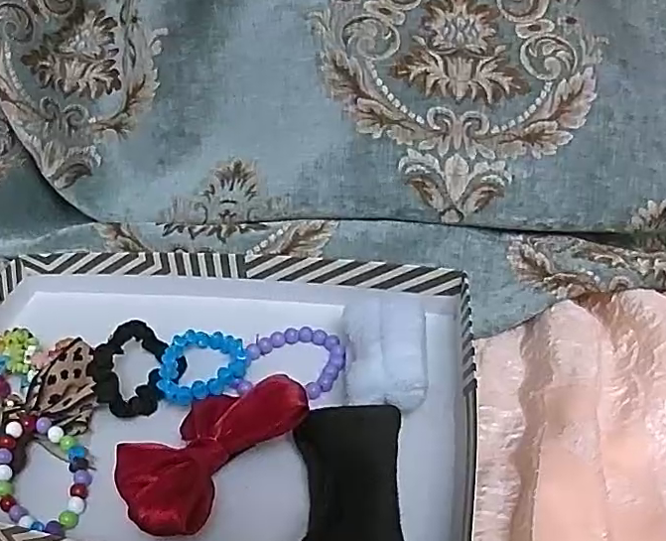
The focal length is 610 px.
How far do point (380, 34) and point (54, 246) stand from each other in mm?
312

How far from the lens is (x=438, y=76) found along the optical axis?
441 mm

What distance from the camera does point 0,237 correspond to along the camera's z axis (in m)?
0.477

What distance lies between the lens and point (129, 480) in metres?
0.274

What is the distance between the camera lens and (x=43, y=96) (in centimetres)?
45.3

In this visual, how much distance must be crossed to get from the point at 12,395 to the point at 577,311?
368mm

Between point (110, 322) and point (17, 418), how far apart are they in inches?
4.31

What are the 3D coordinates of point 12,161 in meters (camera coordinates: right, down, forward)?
(-0.265, -0.105, 0.470)

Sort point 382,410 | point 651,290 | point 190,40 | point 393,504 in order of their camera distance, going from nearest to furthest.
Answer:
point 393,504
point 382,410
point 651,290
point 190,40

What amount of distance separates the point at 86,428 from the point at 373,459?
0.169m

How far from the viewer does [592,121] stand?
42.6 centimetres

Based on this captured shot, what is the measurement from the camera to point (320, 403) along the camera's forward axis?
1.123 feet

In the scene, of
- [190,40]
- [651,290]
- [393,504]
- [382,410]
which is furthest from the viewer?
[190,40]

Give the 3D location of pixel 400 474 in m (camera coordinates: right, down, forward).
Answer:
(0.038, 0.102, 0.302)

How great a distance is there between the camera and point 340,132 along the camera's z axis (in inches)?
17.72

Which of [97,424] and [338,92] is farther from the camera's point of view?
[338,92]

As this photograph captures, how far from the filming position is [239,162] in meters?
0.473

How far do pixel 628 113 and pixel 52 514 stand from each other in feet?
1.537

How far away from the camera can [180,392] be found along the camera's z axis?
1.098 ft

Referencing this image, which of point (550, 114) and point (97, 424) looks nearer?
point (97, 424)

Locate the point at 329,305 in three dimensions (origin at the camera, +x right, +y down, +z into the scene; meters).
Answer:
(-0.003, 0.023, 0.414)

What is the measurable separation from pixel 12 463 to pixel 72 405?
0.161 feet
